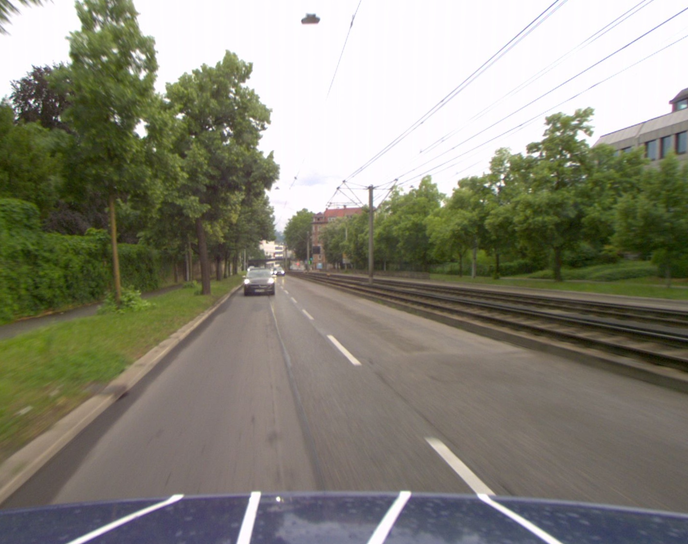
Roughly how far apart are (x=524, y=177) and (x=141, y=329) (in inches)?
1258

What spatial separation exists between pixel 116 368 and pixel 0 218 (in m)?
8.29

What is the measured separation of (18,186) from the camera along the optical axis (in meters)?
18.4

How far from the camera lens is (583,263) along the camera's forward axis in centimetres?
4235

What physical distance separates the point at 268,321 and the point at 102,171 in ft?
21.5

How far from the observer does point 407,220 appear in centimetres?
6425

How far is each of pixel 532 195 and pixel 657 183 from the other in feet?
27.1

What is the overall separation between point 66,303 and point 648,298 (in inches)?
1020

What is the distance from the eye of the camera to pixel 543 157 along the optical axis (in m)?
34.6

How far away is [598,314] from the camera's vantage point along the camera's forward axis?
15601 millimetres

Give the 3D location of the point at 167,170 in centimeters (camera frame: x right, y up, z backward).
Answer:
(-583, 333, -1362)

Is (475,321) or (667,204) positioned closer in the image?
(475,321)

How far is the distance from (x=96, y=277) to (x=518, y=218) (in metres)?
25.8

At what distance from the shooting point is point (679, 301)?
2268 centimetres

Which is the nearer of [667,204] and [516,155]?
[667,204]

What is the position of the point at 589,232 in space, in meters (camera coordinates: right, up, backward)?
(14.72, 2.47, -31.24)

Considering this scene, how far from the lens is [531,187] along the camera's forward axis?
113ft

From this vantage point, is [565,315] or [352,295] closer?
[565,315]

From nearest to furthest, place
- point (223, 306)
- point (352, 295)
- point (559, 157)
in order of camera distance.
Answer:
point (223, 306), point (352, 295), point (559, 157)

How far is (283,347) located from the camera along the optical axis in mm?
9213

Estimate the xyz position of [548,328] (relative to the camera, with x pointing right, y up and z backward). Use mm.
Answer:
(4785, -1380, -11983)

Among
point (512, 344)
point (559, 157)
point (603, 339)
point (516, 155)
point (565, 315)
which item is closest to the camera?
point (512, 344)

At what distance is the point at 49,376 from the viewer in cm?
549
